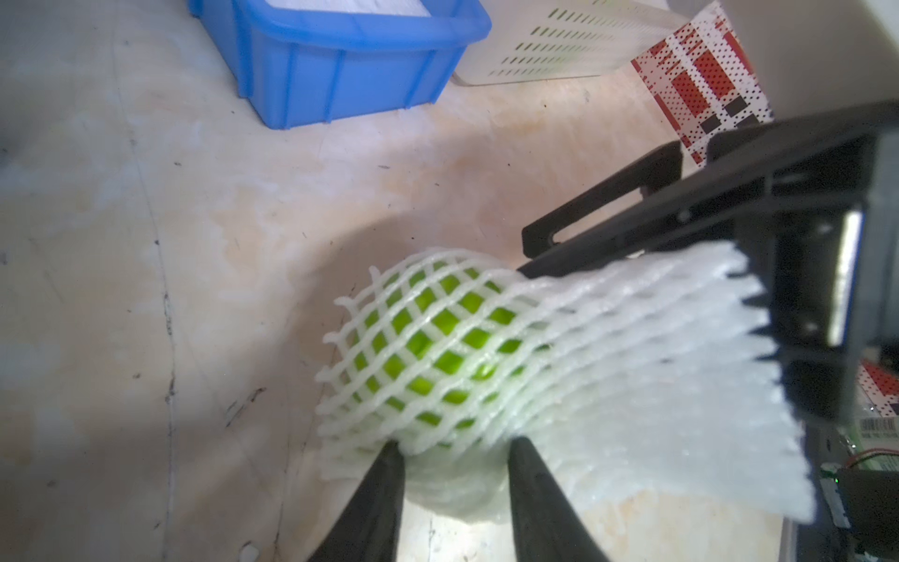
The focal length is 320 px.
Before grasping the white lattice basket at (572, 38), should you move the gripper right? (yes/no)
Yes

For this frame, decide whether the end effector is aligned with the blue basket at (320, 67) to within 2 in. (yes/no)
No

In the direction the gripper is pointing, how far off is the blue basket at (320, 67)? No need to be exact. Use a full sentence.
Along where the gripper points, the separation between its tips and the blue basket at (320, 67) is 10 cm.

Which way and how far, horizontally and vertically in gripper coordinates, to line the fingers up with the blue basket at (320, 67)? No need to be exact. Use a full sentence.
The sideways and vertical offset from the gripper's axis to the blue basket at (320, 67) is 6 cm to the left and 10 cm up.

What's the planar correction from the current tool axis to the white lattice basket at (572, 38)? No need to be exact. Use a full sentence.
Aligning the claw with the white lattice basket at (572, 38) in gripper coordinates takes 9 cm to the right and 13 cm up.

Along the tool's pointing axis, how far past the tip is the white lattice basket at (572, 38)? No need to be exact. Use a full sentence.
The forward distance from the fingertips along the approach axis to the white lattice basket at (572, 38) is 22 cm.

